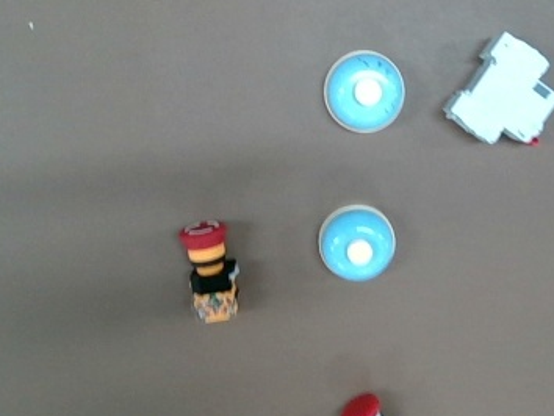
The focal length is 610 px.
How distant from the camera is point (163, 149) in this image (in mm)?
510

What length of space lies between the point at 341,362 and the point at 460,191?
7.21 inches

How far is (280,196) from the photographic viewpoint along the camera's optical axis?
511mm

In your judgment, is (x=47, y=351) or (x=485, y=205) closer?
(x=485, y=205)

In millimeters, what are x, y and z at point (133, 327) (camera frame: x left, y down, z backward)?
(120, 103, -539)

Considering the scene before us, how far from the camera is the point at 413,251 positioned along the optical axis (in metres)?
0.512

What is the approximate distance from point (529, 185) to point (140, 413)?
1.296 feet

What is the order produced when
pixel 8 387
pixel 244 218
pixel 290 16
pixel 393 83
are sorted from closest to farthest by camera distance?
pixel 393 83 → pixel 290 16 → pixel 244 218 → pixel 8 387

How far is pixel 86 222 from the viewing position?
52.5 centimetres

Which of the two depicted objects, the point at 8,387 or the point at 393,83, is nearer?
the point at 393,83

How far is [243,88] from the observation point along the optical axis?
498 mm

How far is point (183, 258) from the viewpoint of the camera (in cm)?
52.6

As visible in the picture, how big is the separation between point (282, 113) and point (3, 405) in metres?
0.350

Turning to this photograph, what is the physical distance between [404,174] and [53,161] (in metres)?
0.285

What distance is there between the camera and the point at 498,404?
0.531 meters

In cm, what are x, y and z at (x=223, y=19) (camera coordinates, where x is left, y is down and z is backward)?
(4.1, -14.8, -48.9)

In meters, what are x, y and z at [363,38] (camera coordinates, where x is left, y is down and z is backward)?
(-0.070, -0.137, -0.484)

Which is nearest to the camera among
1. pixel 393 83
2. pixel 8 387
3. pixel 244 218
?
pixel 393 83

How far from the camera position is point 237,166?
20.05 inches

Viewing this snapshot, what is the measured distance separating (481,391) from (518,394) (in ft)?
0.117

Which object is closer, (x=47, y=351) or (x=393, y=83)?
(x=393, y=83)

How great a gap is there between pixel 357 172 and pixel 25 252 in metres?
0.282

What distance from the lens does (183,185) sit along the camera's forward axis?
515 mm
